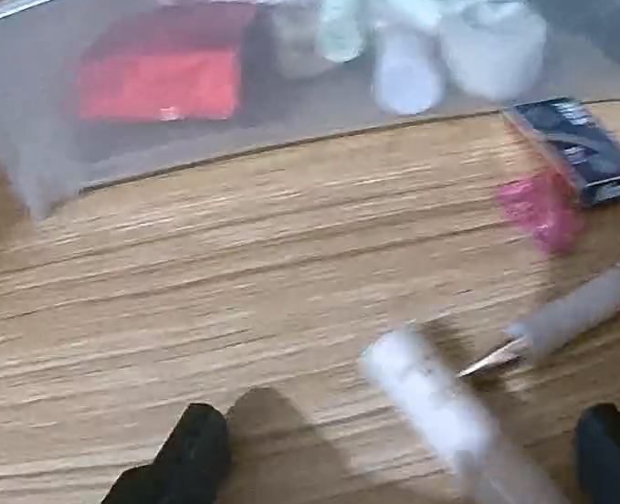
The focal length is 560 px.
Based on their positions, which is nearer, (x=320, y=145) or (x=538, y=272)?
(x=538, y=272)

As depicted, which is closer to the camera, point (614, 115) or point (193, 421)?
point (193, 421)

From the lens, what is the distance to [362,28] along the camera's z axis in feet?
0.498

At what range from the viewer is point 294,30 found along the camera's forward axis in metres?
0.149

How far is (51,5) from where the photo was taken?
0.404 ft

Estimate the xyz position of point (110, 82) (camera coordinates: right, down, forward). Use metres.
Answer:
(-0.058, -0.048, 0.149)

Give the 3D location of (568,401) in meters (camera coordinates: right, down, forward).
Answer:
(0.061, 0.036, 0.121)

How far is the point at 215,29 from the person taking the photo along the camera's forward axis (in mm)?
143

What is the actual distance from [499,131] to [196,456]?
0.144 m

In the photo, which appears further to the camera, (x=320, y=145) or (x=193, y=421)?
(x=320, y=145)

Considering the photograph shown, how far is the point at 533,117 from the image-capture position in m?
0.173

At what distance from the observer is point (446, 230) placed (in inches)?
6.19

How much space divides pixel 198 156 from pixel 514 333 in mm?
113

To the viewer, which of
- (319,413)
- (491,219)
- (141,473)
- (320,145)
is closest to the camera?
(141,473)

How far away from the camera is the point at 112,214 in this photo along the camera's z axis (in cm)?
17.5

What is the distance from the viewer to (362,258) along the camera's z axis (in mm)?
154

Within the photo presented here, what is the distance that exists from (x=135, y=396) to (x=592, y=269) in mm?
128

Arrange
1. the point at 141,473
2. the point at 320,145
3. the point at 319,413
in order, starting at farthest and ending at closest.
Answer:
1. the point at 320,145
2. the point at 319,413
3. the point at 141,473

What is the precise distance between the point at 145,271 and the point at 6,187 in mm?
81

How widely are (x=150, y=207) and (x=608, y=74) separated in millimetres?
167

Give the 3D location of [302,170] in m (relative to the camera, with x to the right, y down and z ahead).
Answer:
(-0.003, -0.026, 0.178)

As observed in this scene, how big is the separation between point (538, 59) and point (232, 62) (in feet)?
0.327

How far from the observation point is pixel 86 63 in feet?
0.463
